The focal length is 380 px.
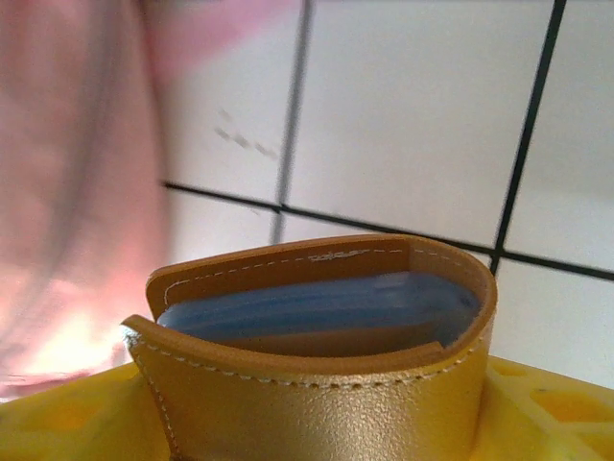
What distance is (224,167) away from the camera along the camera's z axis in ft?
0.641

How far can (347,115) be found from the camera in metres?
0.170

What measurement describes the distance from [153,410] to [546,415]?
2.91 inches

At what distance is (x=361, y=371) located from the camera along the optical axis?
0.185 feet

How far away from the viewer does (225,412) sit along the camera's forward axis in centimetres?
6.4

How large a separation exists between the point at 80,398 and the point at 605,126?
0.593ft

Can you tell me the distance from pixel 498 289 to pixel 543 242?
0.084ft

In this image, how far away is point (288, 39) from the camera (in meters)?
0.175

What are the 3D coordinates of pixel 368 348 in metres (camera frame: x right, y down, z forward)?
(0.014, 0.026, 0.086)

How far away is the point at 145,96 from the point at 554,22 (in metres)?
0.185

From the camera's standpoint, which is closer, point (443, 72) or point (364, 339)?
point (364, 339)

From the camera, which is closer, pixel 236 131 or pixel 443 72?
pixel 443 72

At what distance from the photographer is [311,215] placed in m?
0.182

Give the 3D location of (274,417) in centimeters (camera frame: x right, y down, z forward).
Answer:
(-0.5, 2.9, 6.0)

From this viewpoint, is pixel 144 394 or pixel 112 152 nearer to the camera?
pixel 144 394

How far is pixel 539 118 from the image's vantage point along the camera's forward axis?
14.4 centimetres

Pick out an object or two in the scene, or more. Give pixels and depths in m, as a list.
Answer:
- orange-brown book (317,402): 0.058 m

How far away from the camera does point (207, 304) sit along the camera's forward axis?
96 mm
